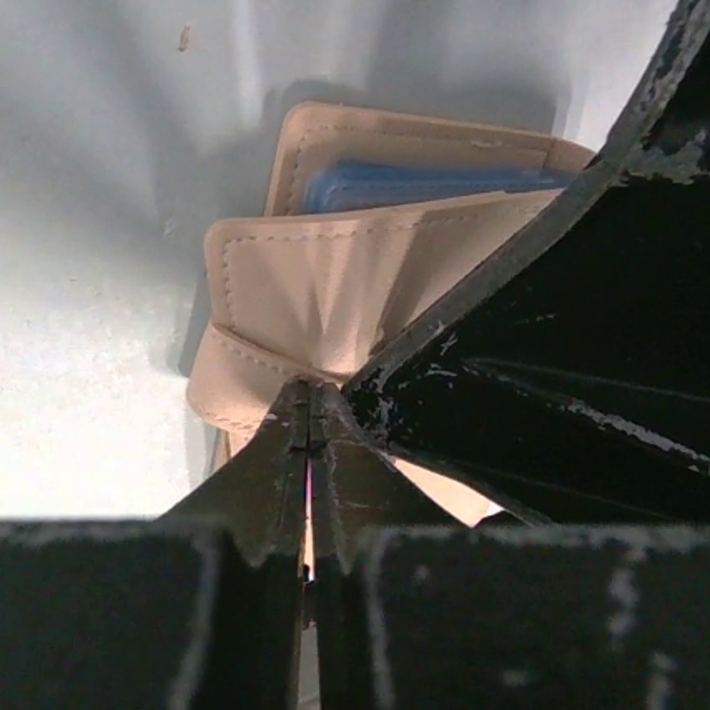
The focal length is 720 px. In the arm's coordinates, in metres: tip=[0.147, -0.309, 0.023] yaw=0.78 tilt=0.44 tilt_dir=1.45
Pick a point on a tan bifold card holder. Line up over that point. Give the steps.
Tan bifold card holder: at (321, 278)
Spot straight below the gripper: (287, 358)
Error right in the image: about 0.003 m
Error up in the image: about 0.029 m
Image right, in the arm's axes = (cos(yaw), sin(yaw)) = (cos(0.78), sin(0.78)) = (0.711, 0.703)
Image up, in the arm's axes = (-sin(yaw), cos(yaw)) = (-0.703, 0.711)
Move = error right * image right + error up * image up = 0.003 * (0.711, 0.703) + 0.029 * (-0.703, 0.711) = (-0.018, 0.023) m
New position = tip + move = (0.147, -0.309) + (-0.018, 0.023) = (0.129, -0.286) m
Distance to move = sqrt((-0.018)^2 + 0.023^2) = 0.029 m
Lined up before the move (within 0.02 m)? 0.029 >= 0.02, so no
